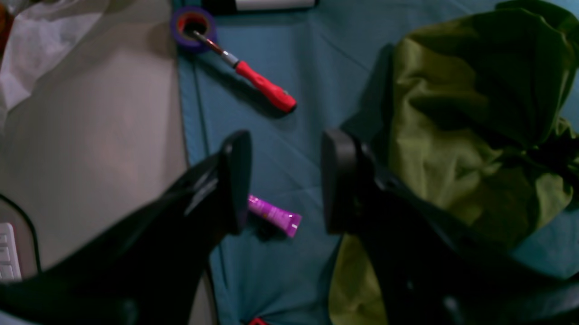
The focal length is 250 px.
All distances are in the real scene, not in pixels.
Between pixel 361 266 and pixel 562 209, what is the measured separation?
255mm

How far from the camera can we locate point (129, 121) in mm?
277

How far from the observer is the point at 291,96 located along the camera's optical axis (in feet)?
0.965

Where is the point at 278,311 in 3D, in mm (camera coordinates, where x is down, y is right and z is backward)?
(153, -16, -257)

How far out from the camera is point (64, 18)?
0.274 metres

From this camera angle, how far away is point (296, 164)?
28.5cm

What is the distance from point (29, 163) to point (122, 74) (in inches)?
5.46

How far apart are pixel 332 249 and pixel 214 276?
0.126 meters

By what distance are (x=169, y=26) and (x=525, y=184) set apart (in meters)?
0.447

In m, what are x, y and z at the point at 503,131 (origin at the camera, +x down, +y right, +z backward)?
(-0.039, 0.240, -0.280)

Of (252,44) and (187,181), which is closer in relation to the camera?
(187,181)

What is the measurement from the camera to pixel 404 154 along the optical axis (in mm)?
269

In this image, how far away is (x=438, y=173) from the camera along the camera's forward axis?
11.01 inches

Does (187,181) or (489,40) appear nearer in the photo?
(187,181)

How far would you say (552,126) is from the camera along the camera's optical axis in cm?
26.2

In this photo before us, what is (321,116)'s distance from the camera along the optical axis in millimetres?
295

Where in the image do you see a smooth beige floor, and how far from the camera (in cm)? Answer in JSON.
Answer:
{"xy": [90, 136], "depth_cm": 27.2}
